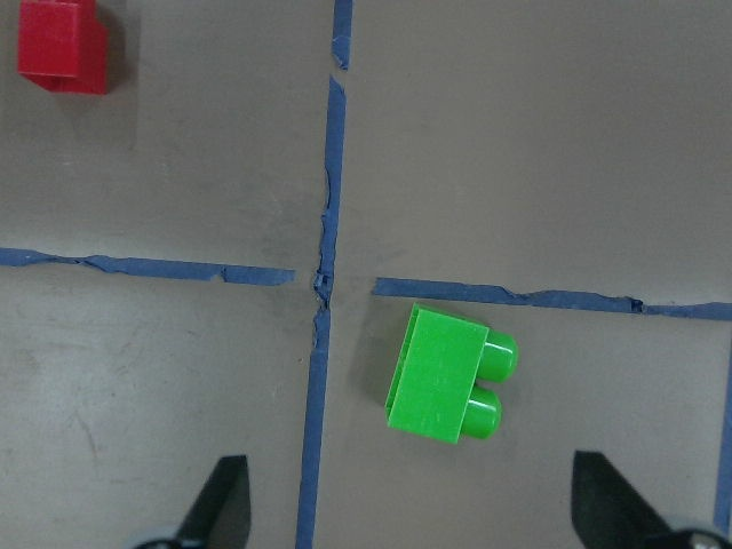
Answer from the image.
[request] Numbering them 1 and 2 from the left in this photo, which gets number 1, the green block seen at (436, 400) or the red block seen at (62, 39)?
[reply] the red block
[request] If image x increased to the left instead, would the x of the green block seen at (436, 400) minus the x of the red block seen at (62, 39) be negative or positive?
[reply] negative
